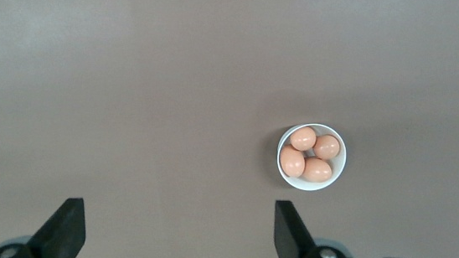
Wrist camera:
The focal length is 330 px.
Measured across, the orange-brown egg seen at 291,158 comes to 0.040 meters.
